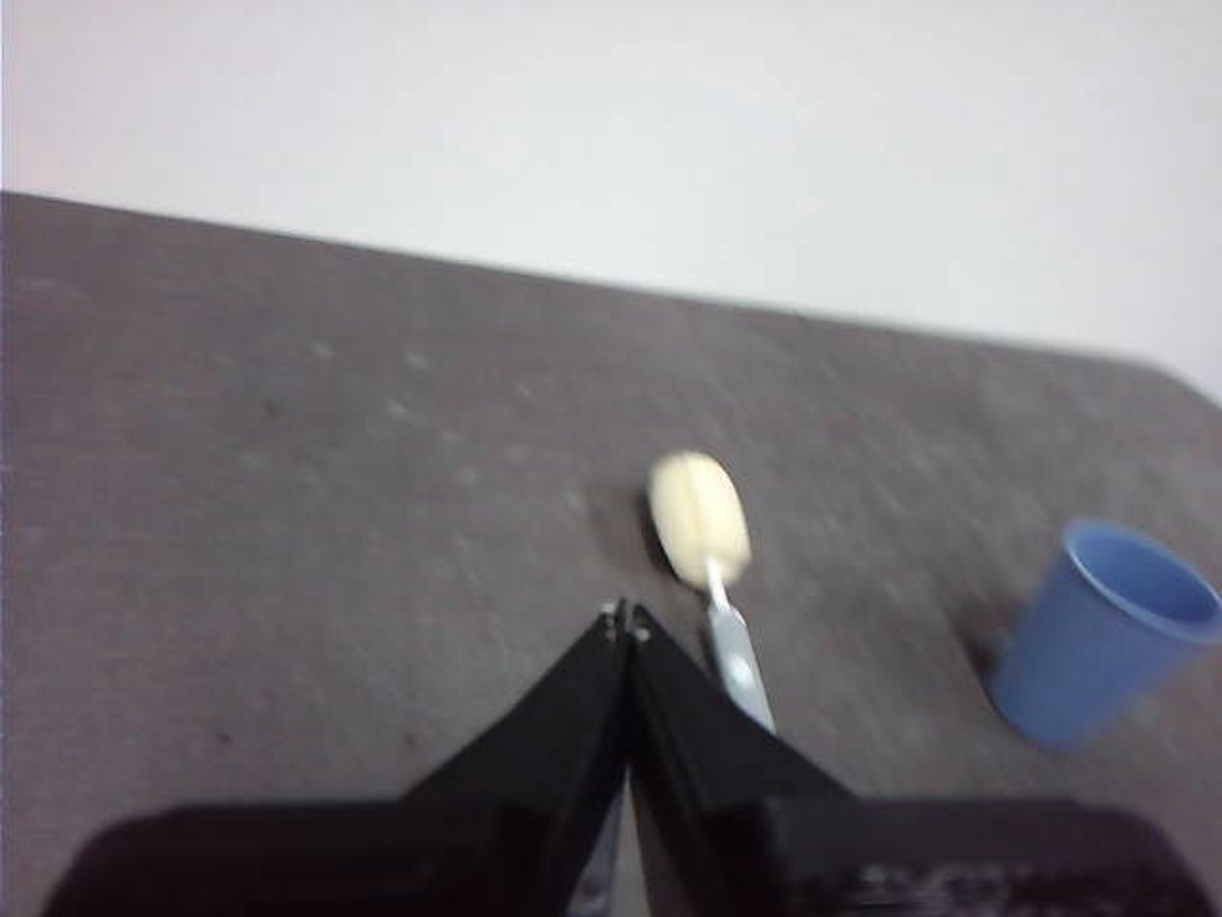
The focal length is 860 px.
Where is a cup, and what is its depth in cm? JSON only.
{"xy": [1108, 637], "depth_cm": 42.2}
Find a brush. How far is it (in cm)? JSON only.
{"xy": [701, 545], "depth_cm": 48.3}
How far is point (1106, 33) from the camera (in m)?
0.79
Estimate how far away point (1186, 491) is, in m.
0.80
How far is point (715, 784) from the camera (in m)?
0.08
